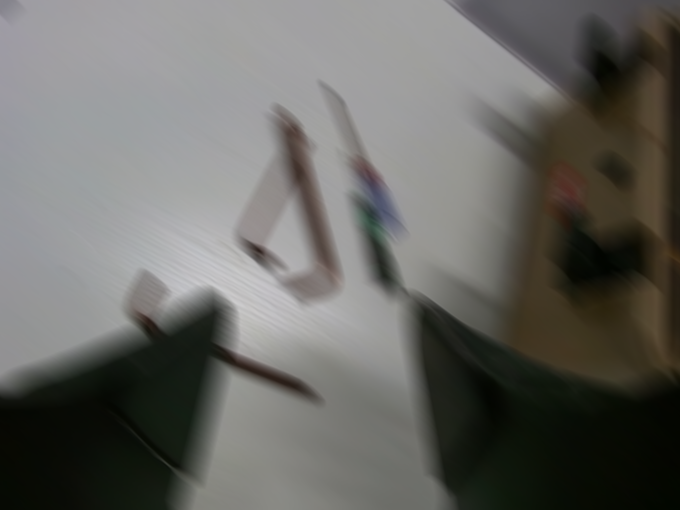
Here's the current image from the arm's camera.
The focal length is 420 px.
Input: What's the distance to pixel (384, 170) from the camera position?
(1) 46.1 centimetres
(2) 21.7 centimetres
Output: (1) 46.1 centimetres
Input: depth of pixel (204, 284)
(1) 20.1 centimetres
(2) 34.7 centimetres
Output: (2) 34.7 centimetres
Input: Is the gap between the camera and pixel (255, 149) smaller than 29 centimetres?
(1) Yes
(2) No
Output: (2) No
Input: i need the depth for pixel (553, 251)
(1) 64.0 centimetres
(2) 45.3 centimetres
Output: (2) 45.3 centimetres
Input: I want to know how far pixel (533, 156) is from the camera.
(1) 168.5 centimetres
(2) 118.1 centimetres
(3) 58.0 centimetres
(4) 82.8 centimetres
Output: (3) 58.0 centimetres
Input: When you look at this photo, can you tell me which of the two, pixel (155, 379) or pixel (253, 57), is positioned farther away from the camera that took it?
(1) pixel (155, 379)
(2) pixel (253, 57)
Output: (2) pixel (253, 57)
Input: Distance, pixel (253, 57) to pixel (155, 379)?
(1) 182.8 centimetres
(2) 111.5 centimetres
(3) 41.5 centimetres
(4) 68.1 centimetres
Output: (3) 41.5 centimetres
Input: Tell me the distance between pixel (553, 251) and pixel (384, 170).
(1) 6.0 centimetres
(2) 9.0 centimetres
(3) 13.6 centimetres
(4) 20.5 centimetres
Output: (4) 20.5 centimetres
